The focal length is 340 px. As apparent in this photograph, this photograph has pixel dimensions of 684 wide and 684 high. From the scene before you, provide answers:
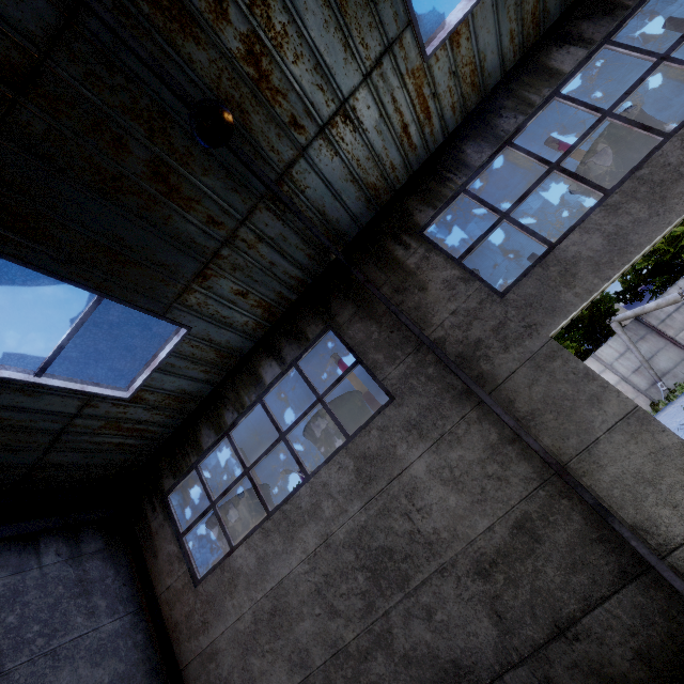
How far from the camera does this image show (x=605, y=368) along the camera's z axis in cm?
1864

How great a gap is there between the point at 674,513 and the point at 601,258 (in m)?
3.47

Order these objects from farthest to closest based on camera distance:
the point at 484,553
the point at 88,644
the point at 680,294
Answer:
the point at 680,294 > the point at 88,644 > the point at 484,553

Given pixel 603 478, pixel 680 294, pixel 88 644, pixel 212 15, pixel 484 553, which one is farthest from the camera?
pixel 680 294

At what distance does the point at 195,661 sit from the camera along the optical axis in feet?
21.2

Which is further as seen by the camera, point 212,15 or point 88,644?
point 88,644

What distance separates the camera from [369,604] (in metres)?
5.38

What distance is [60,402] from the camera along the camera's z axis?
6.01 m

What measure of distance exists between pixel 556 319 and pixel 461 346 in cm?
143

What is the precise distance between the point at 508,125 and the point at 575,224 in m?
2.35

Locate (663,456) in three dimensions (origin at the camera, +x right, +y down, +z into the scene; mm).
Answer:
(4039, 1445, 4301)

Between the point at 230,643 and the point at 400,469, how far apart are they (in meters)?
4.57

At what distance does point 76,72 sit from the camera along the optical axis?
141 inches

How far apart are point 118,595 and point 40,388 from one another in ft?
14.9

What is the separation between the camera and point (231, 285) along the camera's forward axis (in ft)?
20.8

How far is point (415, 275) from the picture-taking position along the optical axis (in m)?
6.36

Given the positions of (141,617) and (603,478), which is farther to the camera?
(141,617)

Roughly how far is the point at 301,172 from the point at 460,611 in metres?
7.05

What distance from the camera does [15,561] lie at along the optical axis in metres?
6.13

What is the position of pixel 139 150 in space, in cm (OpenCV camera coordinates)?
(-254, -241, 429)

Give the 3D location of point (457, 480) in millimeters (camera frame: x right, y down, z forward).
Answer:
(1779, 2123, 5246)

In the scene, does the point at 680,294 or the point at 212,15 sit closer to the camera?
the point at 212,15

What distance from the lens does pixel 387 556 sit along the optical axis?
5430 millimetres
